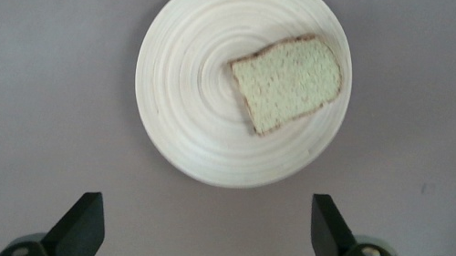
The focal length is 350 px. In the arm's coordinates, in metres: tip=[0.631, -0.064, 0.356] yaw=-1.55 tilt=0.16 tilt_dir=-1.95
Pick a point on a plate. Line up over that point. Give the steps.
Plate: pixel (185, 87)
Going straight down, the gripper lands at: (186, 90)
Error right in the image ≈ -0.001 m
Error up in the image ≈ 0.005 m
Image right, in the arm's axes = (cos(yaw), sin(yaw)) = (cos(-1.55), sin(-1.55)) = (0.021, -1.000)
Image up, in the arm's axes = (-sin(yaw), cos(yaw)) = (1.000, 0.021)
Move = error right × image right + error up × image up = -0.001 × (0.021, -1.000) + 0.005 × (1.000, 0.021) = (0.005, 0.001) m
New position = tip + move = (0.631, -0.064) + (0.005, 0.001) = (0.636, -0.063) m
Distance to move = √(0.005² + 0.001²) = 0.005 m
Lined up to begin with (within 0.02 m)? 0.005 < 0.02, so yes
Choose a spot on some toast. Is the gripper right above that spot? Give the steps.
Toast: pixel (286, 83)
Going straight down, the gripper lands at: (186, 90)
Error right in the image ≈ 0.141 m
Error up in the image ≈ 0.006 m
Image right, in the arm's axes = (cos(yaw), sin(yaw)) = (cos(-1.55), sin(-1.55)) = (0.021, -1.000)
Image up, in the arm's axes = (-sin(yaw), cos(yaw)) = (1.000, 0.021)
Move = error right × image right + error up × image up = 0.141 × (0.021, -1.000) + 0.006 × (1.000, 0.021) = (0.009, -0.141) m
New position = tip + move = (0.631, -0.064) + (0.009, -0.141) = (0.640, -0.205) m
Distance to move = √(0.009² + (-0.141)²) = 0.141 m
Lined up (within 0.02 m)? 0.141 ≥ 0.02, so no
